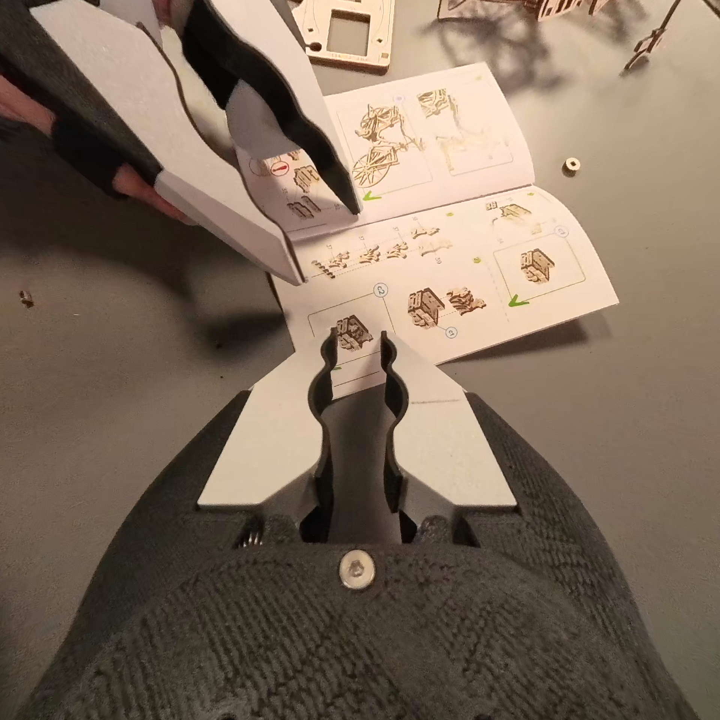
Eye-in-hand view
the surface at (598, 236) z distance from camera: 0.180 meters
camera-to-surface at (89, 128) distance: 0.088 meters
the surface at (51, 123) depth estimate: 0.110 meters
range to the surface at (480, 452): 0.075 meters
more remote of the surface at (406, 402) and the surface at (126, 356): The surface at (126, 356)
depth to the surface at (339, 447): 0.145 meters
